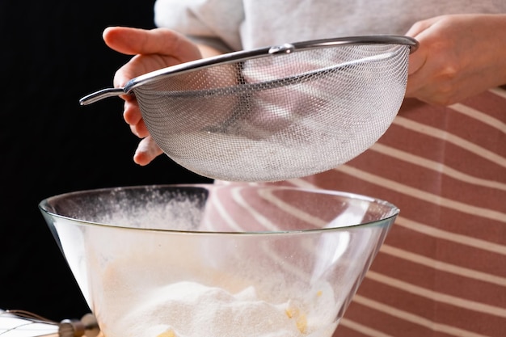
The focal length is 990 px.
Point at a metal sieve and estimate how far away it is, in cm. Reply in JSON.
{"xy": [274, 106], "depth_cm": 70.1}
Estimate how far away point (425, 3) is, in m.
0.855
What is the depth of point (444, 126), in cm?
89.3
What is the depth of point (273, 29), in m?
0.927
